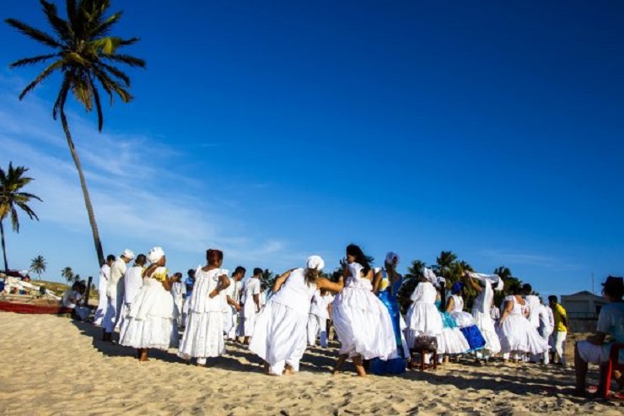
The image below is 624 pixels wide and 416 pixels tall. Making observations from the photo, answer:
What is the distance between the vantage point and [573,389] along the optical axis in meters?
7.19

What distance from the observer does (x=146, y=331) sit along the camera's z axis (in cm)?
880

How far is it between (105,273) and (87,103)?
11.9m

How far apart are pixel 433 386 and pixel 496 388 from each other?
3.33 ft

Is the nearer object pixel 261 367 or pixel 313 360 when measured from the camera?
pixel 261 367

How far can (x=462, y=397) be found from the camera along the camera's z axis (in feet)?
19.9

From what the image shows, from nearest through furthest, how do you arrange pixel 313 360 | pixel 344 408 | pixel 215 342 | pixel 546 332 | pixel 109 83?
pixel 344 408
pixel 215 342
pixel 313 360
pixel 546 332
pixel 109 83

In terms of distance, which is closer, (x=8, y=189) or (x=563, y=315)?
(x=563, y=315)

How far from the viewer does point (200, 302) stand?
8648 mm

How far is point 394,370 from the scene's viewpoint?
870cm

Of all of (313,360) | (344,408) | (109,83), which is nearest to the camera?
(344,408)

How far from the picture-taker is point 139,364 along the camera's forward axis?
8.43m

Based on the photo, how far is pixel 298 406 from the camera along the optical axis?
17.4ft

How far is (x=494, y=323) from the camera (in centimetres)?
1295

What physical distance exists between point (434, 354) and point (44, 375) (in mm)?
6670

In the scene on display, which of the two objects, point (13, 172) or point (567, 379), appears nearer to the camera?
point (567, 379)

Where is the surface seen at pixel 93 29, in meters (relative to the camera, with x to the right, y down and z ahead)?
(-10.29, -8.37, 23.52)

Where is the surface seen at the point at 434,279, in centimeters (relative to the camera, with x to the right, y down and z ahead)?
(246, 144, 1003)

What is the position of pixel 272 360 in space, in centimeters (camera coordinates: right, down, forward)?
(-60, 234, 765)

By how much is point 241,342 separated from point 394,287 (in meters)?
6.79

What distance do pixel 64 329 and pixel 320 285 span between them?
8.91 meters

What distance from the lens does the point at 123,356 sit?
9344mm

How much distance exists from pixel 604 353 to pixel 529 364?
742cm
